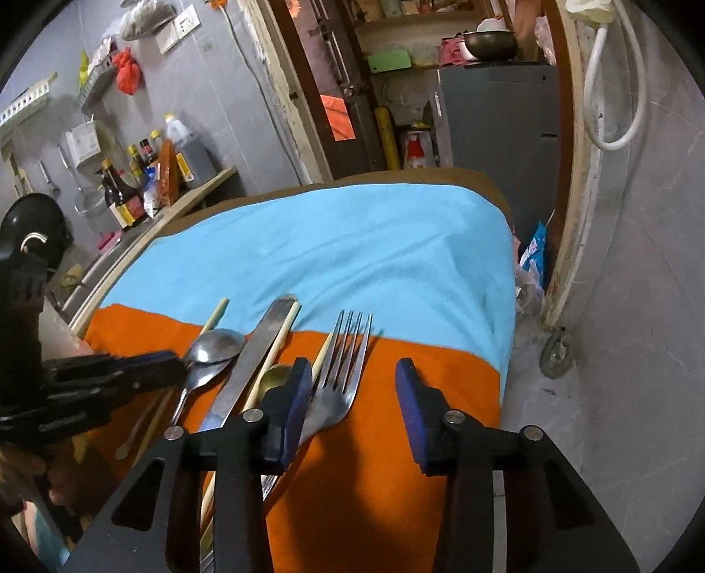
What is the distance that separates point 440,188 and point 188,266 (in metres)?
0.263

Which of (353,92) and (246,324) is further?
(353,92)

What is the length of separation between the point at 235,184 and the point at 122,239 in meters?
0.446

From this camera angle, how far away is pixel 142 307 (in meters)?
0.245

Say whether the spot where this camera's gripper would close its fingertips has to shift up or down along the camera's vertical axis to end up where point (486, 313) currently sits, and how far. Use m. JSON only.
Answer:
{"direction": "up", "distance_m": 0.025}

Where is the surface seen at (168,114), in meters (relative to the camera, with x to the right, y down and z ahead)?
(-0.567, -0.562, 0.559)

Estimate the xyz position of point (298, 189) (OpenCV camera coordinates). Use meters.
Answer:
(-0.057, -0.114, 0.276)

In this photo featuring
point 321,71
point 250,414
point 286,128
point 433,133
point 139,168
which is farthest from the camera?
point 433,133

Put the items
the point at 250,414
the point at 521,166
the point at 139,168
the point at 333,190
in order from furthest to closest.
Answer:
the point at 521,166, the point at 139,168, the point at 333,190, the point at 250,414

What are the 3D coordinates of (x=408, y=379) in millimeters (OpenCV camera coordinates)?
(23, 34, 103)

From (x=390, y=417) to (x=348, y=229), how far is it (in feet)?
0.471

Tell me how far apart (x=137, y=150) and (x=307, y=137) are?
671 millimetres

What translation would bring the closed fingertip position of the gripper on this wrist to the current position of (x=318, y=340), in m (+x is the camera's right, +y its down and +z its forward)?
(-0.020, -0.009, 0.030)

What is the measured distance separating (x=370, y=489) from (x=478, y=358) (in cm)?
8.8

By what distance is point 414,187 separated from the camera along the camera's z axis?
0.215 meters

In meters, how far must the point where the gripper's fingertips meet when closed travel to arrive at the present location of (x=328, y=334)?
0.036

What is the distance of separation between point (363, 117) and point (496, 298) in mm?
1356

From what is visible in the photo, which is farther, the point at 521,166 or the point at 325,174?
the point at 521,166

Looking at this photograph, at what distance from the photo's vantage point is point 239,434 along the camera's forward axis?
0.223ft

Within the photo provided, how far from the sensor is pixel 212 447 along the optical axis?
0.065 metres

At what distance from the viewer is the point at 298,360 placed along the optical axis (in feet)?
0.383

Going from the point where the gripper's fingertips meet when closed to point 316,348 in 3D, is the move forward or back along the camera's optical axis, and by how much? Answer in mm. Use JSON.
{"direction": "forward", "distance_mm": 27}

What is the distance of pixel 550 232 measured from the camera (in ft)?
2.344

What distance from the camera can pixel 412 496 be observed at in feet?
0.293

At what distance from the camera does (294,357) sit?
15.6 centimetres

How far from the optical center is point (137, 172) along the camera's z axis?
0.632 m

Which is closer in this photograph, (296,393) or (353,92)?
(296,393)
